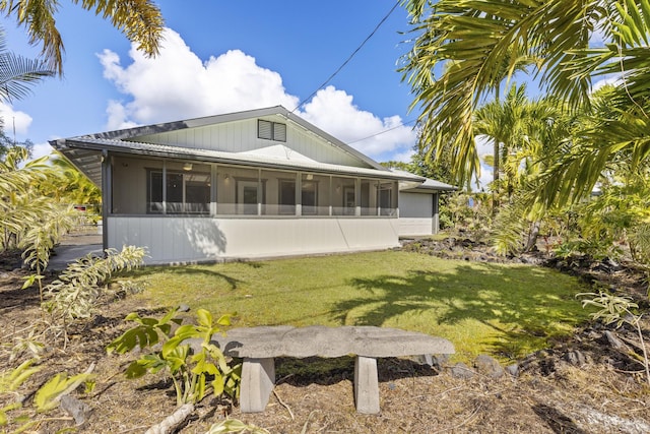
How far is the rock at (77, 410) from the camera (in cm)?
205.9
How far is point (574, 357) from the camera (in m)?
2.82
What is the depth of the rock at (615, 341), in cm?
302.1
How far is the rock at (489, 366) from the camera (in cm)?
282.8
